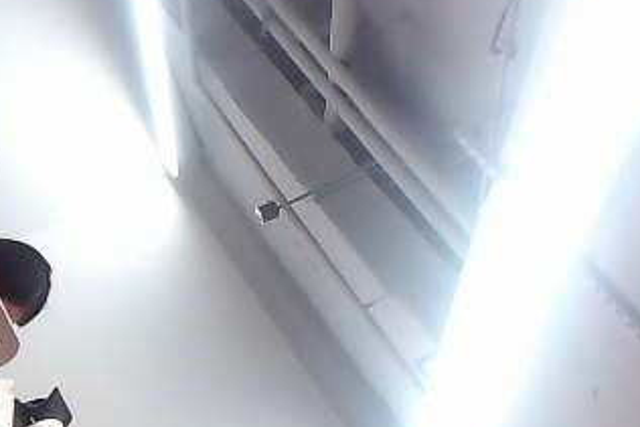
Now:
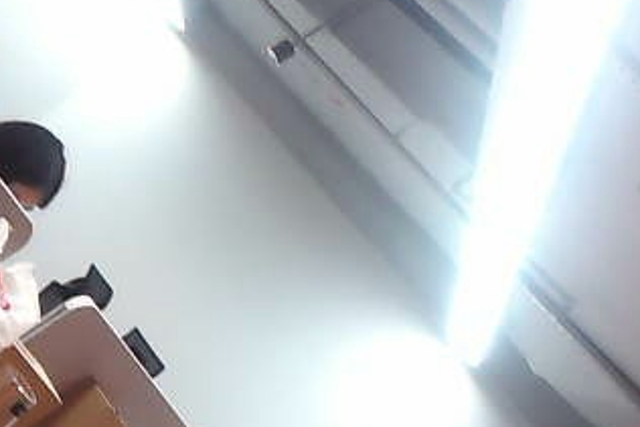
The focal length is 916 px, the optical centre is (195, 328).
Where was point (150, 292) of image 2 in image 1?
[112, 423]
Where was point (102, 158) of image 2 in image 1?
[84, 286]
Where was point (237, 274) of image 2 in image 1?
[197, 417]
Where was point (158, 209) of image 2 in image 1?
[128, 342]
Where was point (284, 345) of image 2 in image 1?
out of view
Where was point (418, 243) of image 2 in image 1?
[376, 413]
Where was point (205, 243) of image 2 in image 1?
[169, 383]
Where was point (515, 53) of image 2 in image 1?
[487, 248]
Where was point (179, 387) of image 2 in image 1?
out of view
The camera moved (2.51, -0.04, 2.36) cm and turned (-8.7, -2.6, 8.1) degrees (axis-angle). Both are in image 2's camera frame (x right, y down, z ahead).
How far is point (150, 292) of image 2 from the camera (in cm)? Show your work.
In image 1: (112, 423)
Lens distortion: small
Corrected for the turn = (112, 423) rotated by (8.7, 2.6, -8.1) degrees = (158, 292)
Disparity in x = 158 - 150 = 8 px, too small to triangulate
Estimated depth ≈ 537.3 cm
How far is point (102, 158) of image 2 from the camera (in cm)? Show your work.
In image 1: (84, 286)
Lens distortion: small
Corrected for the turn = (84, 286) rotated by (8.7, 2.6, -8.1) degrees = (110, 159)
Disparity in x = 110 - 102 = 8 px, too small to triangulate
Estimated depth ≈ 574.6 cm
